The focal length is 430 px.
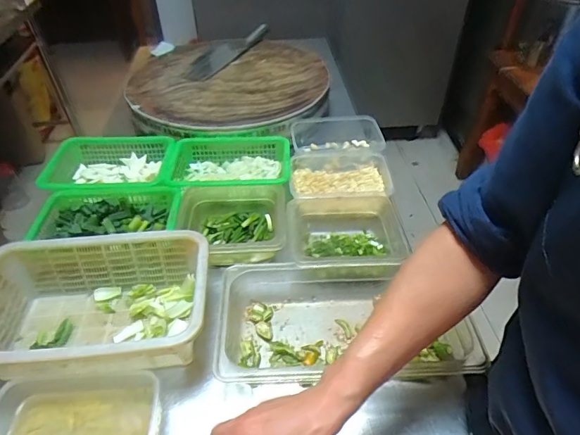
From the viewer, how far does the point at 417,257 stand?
0.391m

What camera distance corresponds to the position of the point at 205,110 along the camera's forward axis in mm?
888

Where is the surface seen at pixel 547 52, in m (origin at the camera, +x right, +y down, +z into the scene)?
(0.865, -0.553, 1.432)

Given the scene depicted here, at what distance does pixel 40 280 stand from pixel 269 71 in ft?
2.134

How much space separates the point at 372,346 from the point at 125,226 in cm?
47.3

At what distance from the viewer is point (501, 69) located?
1531mm

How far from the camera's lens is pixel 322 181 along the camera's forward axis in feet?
2.593

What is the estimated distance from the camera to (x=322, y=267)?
0.590 m

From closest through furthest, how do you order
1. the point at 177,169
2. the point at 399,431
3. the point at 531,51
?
the point at 399,431 → the point at 177,169 → the point at 531,51

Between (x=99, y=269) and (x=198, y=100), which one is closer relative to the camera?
(x=99, y=269)

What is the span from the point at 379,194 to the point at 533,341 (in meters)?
0.436

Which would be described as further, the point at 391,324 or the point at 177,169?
the point at 177,169

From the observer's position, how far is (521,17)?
1.445 metres

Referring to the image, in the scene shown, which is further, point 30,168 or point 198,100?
point 30,168

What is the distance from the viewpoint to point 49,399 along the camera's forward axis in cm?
49.8

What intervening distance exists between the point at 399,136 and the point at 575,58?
204.0 cm

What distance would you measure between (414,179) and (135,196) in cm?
160.1

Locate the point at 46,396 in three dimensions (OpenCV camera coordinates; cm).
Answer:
(-28.5, 20.9, 49.9)

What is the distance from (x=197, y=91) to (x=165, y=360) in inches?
23.69

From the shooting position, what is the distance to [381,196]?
69.8cm

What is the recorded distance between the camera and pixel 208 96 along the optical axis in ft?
3.005

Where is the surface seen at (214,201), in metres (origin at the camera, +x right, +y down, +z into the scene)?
(-0.131, -0.027, 0.741)

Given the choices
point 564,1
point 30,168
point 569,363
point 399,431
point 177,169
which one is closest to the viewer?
point 569,363
